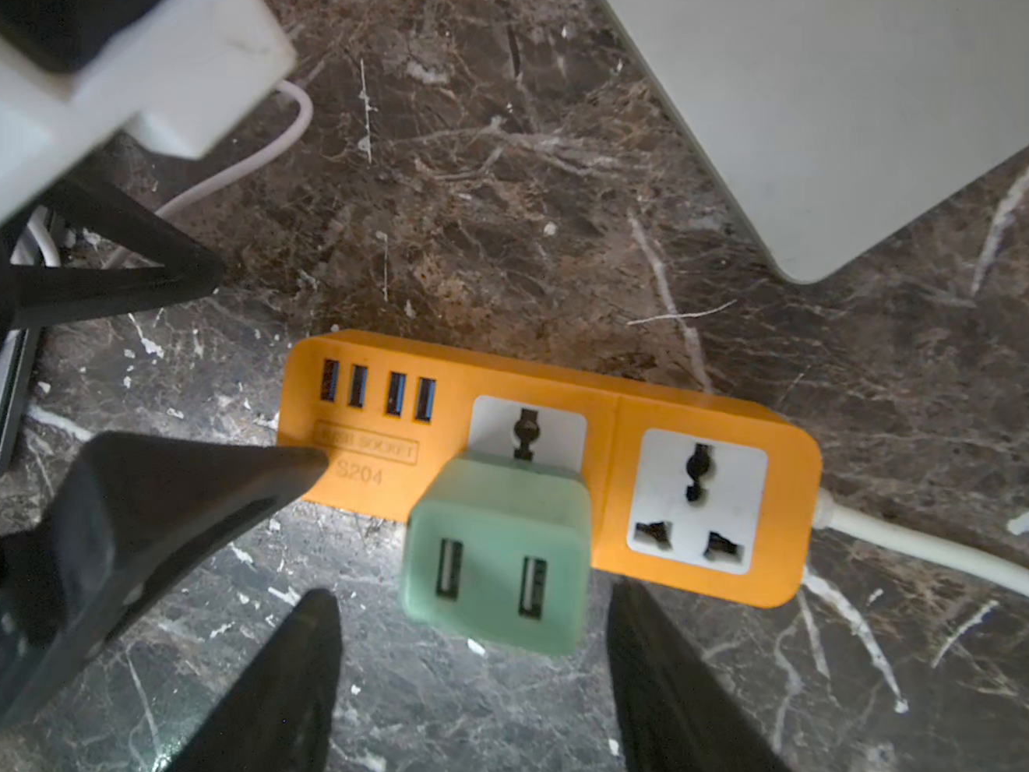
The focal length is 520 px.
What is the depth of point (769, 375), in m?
0.173
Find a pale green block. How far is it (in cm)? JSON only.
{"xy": [493, 557], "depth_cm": 11.1}
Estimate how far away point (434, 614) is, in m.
0.114
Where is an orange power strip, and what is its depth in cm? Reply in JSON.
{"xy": [618, 435], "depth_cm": 15.1}
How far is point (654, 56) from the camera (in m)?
0.164
